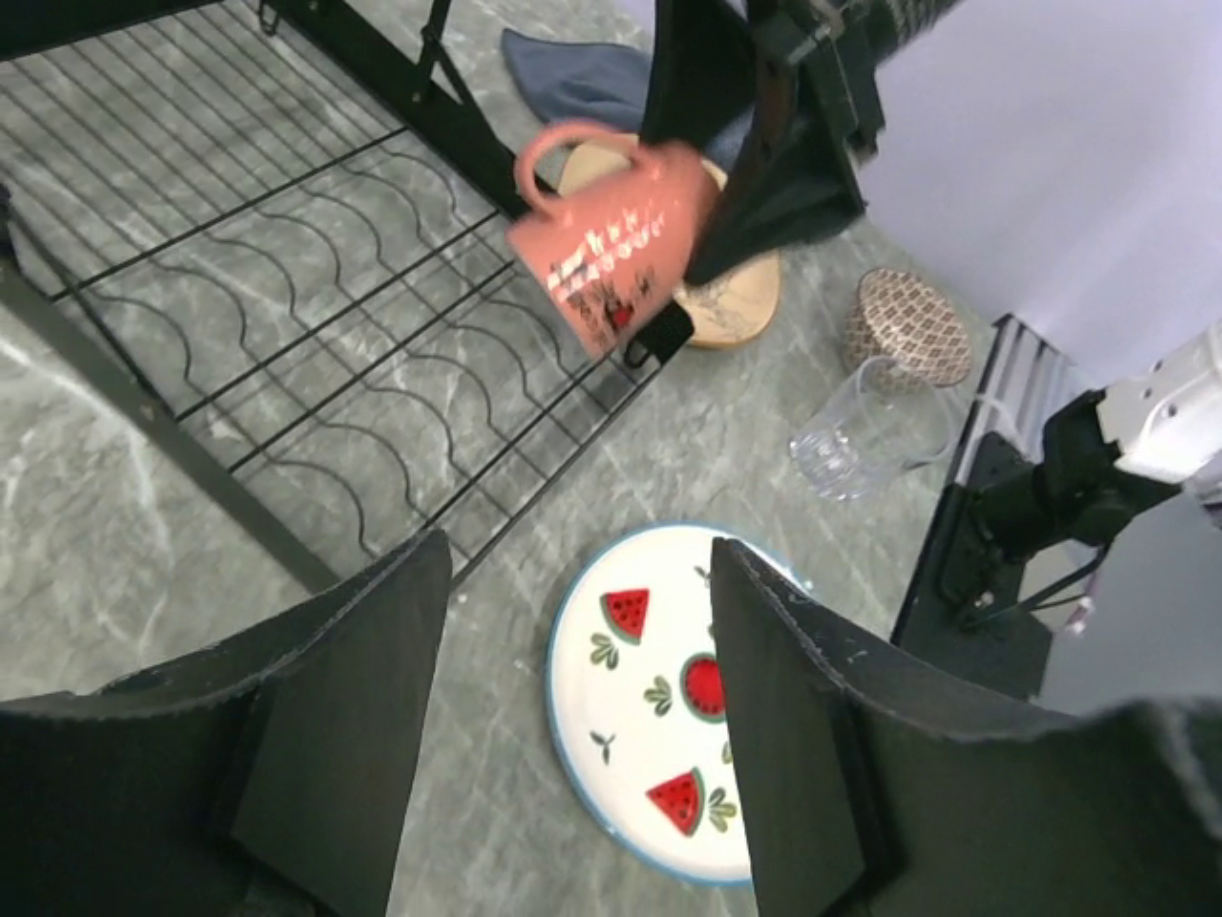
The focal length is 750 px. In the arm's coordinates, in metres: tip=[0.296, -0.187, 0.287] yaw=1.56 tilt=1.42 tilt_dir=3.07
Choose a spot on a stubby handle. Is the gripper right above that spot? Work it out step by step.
Stubby handle: at (524, 163)
Going straight down, the gripper lands at: (389, 757)
Error right in the image ≈ -0.007 m (as if seen from straight overhead; perspective puts the point's pixel right of the landing spot)
Error up in the image ≈ 0.193 m
Image right, in the arm's axes = (cos(yaw), sin(yaw)) = (cos(1.56), sin(1.56)) = (0.011, 1.000)
Image up, in the arm's axes = (-sin(yaw), cos(yaw)) = (-1.000, 0.011)
Move = error right × image right + error up × image up = -0.007 × (0.011, 1.000) + 0.193 × (-1.000, 0.011) = (-0.193, -0.005) m
New position = tip + move = (0.296, -0.187) + (-0.193, -0.005) = (0.103, -0.192) m
Distance to move = √((-0.193)² + (-0.005)²) = 0.193 m
Lined up (within 0.02 m)? 0.193 ≥ 0.02, so no
